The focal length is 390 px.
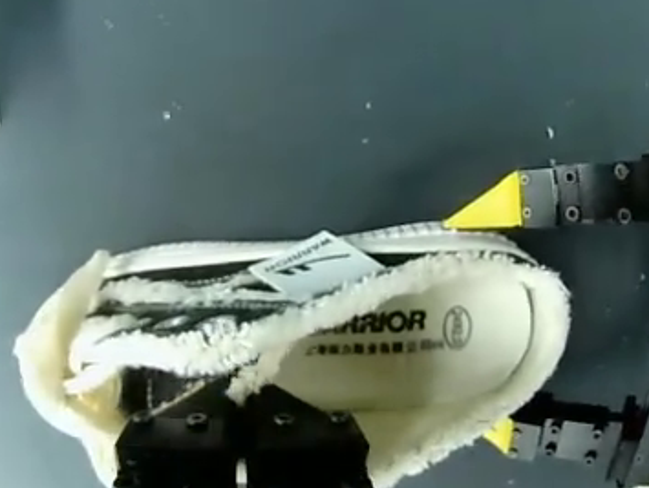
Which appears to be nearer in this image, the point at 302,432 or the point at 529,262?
the point at 302,432

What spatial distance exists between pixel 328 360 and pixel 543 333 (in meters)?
0.09

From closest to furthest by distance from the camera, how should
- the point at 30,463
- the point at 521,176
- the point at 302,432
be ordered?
the point at 302,432 → the point at 521,176 → the point at 30,463

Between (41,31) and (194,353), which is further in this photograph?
(41,31)

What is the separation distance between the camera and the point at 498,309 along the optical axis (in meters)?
0.14

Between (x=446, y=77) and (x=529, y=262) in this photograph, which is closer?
(x=529, y=262)

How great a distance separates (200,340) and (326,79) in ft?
0.43

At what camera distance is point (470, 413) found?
0.13 meters

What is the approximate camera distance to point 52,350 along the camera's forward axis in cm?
11.1

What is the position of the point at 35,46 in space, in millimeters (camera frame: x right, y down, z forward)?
(-189, -140, 184)

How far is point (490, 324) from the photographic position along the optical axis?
0.466 ft

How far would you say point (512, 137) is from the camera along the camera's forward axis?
6.52 inches

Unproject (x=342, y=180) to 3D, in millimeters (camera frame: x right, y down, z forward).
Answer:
(9, -29, 175)

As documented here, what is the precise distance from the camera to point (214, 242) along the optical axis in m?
0.17

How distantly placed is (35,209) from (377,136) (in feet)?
0.68

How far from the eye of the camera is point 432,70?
0.546 ft

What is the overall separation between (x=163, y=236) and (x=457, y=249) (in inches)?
5.52

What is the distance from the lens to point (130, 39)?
17.8cm

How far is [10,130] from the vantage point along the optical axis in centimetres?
19.1

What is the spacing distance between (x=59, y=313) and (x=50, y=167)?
0.12 meters

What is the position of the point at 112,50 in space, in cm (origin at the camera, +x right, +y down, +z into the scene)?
(-11.7, -11.5, 18.0)

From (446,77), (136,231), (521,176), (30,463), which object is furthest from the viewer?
(30,463)

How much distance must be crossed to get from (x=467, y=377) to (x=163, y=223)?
0.527ft
